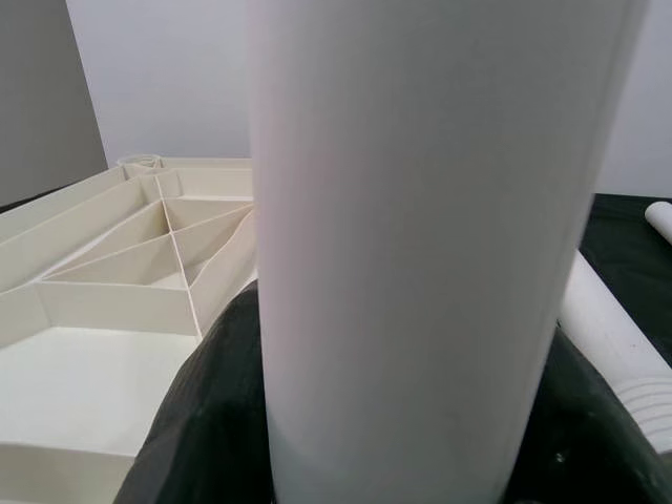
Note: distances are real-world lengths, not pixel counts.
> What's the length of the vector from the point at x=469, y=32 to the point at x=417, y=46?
The distance is about 0.5 centimetres.
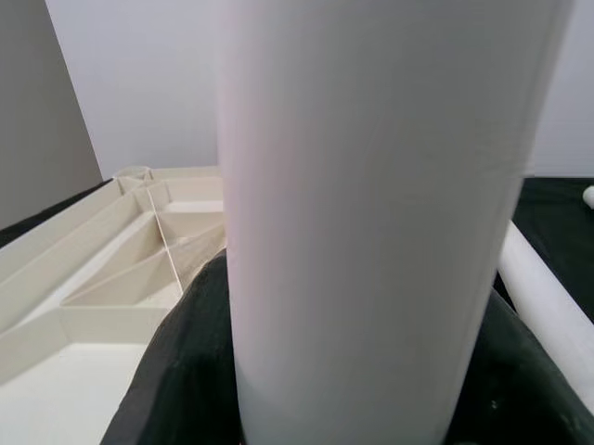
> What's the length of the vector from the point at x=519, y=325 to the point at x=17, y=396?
The distance is about 27.8 centimetres.
